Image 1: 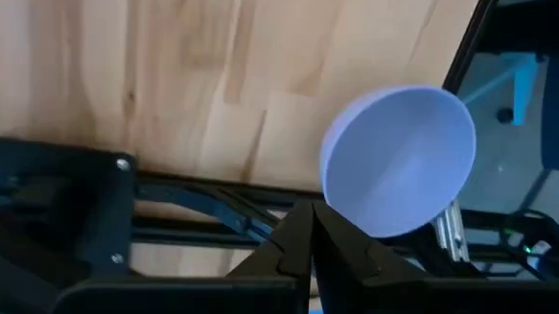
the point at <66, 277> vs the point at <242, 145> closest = point at <66, 277>
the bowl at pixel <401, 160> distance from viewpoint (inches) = 12.2
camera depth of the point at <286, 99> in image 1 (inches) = 12.2
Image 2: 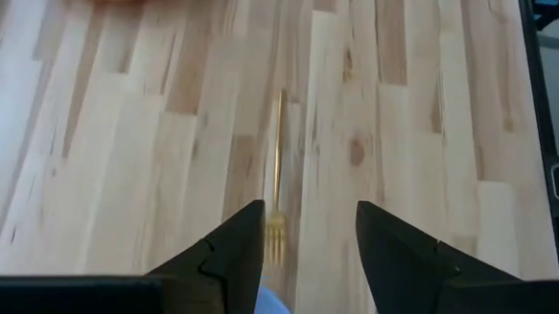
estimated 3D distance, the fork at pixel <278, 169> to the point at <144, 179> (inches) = 6.0
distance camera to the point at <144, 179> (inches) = 13.9
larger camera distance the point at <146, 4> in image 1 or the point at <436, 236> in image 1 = point at <436, 236> in image 1
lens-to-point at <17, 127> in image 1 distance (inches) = 10.4
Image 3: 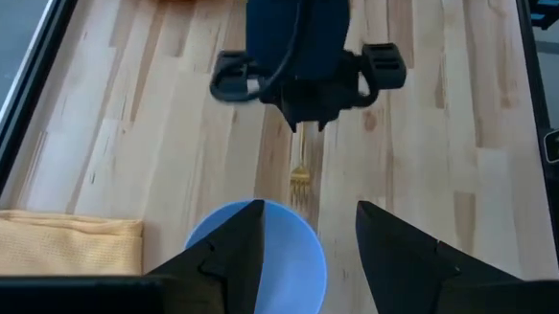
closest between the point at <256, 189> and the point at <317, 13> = point at <317, 13>
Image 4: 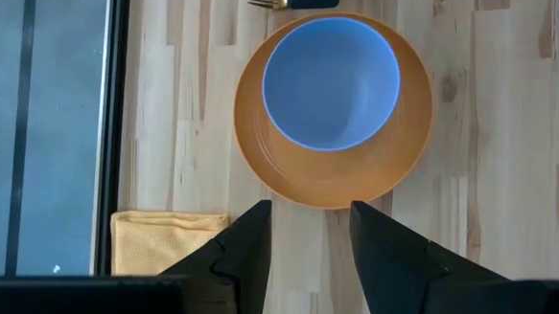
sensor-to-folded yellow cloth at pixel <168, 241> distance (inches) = 17.3
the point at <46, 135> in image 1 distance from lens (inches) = 10.7
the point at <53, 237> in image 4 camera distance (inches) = 61.1
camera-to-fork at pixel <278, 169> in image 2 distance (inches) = 14.5
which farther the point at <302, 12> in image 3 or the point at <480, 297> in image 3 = point at <302, 12> in image 3
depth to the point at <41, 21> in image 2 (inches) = 15.7
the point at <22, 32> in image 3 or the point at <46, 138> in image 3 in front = point at <46, 138> in image 3
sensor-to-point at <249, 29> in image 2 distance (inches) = 16.6
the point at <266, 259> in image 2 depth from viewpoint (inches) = 13.3
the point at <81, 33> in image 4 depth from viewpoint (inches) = 62.2
